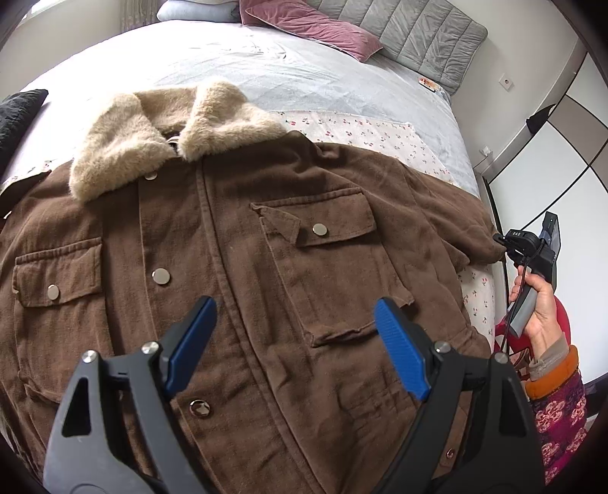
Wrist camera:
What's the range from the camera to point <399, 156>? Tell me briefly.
About 38.6 centimetres.
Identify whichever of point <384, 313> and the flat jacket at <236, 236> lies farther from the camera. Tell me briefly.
Looks like the flat jacket at <236, 236>.
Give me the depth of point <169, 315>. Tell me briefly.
Roughly 15.3 centimetres from the viewpoint.
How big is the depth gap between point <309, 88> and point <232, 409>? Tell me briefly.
Close to 31.2 centimetres.
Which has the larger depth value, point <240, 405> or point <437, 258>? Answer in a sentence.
Point <437, 258> is farther.
